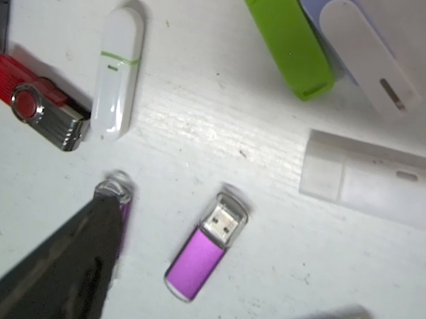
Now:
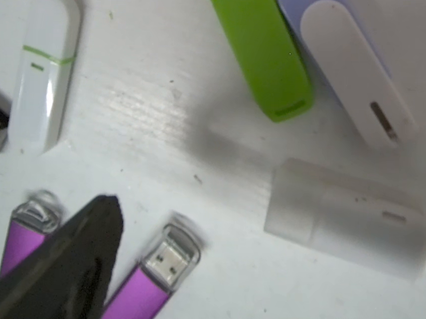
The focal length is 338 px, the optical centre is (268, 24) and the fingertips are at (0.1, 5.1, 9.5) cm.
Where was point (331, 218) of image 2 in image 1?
[354, 180]
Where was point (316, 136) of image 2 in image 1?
[338, 111]
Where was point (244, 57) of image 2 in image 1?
[275, 50]
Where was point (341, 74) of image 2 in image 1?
[355, 58]
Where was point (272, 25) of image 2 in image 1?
[297, 23]
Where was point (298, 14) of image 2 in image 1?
[317, 12]
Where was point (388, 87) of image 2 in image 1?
[394, 66]
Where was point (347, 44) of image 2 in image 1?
[359, 34]
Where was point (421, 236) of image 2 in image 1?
out of view
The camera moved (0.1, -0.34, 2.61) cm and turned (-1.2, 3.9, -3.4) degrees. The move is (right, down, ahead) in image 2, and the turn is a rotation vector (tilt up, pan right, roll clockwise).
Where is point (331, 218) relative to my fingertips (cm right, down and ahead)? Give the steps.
In image 1: (354, 180)
Lens distortion: small
Corrected for the turn = (354, 180) rotated by (1.2, -3.9, 3.4) degrees = (320, 173)
Shift in y = 173 - 218 = -45 px
Pixels from centre = 173 - 24 = 149 px
Depth = (focal length * move down - pixels from centre * move ahead) / shift = (338 * (-0.34) - 149 * 2.61) / (-45) = (-114.92 - 388.89) / (-45) = -503.81 / (-45) = 11.2 cm
Right of the camera ≈ 2.1 cm
Down from the camera ≈ 6.0 cm
Offset = (right, down, depth) - fingertips = (2.1, 6.0, 11.2) - (0.1, 5.1, 9.5) = (2.0, 0.9, 1.7) cm
If I closed now, would that point be between the fingertips? maybe
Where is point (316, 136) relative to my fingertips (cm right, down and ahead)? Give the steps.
In image 1: (338, 111)
Lens distortion: small
Corrected for the turn = (338, 111) rotated by (1.2, -3.9, 3.4) degrees = (309, 106)
Shift in y = 106 - 136 = -30 px
Pixels from centre = 106 - 24 = 82 px
Depth = (focal length * move down - pixels from centre * move ahead) / shift = (338 * (-0.34) - 82 * 2.61) / (-30) = (-114.92 - 214.02) / (-30) = -328.94 / (-30) = 11.0 cm
Right of the camera ≈ 1.6 cm
Down from the camera ≈ 3.4 cm
Offset = (right, down, depth) - fingertips = (1.6, 3.4, 11.0) - (0.1, 5.1, 9.5) = (1.5, -1.7, 1.5) cm
If I closed now, would that point be between the fingertips? no
